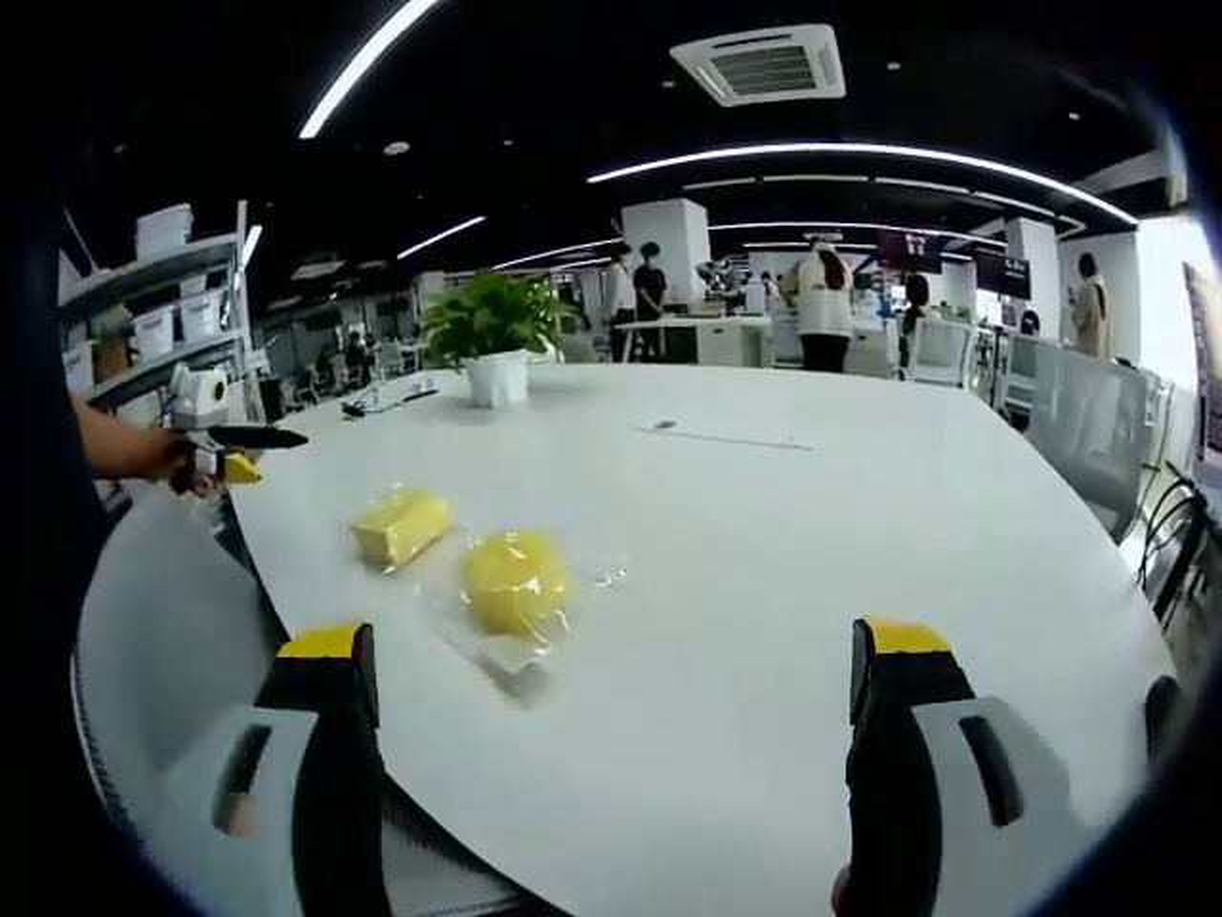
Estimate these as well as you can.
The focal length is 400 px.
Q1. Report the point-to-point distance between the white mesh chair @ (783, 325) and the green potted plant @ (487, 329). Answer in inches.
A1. 105.6 inches

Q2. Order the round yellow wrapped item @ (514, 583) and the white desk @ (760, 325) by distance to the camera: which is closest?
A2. the round yellow wrapped item

